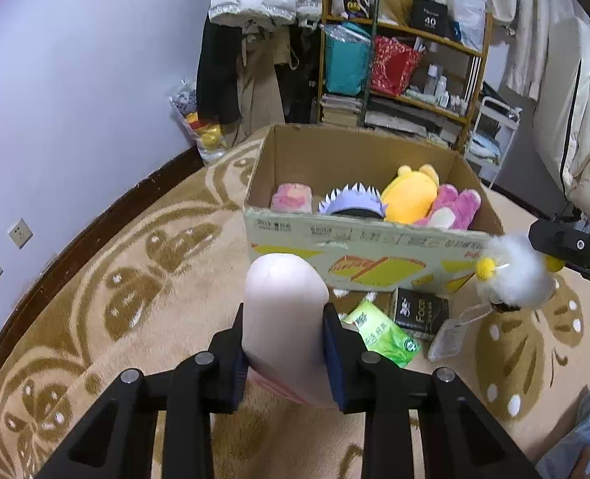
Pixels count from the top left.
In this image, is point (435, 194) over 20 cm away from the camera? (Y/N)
Y

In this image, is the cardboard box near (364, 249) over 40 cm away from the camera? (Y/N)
N

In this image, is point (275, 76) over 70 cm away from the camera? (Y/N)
Y

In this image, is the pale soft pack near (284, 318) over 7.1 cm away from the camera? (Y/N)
Y

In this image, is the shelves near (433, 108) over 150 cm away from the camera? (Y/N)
N

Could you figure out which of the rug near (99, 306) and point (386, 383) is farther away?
The rug near (99, 306)

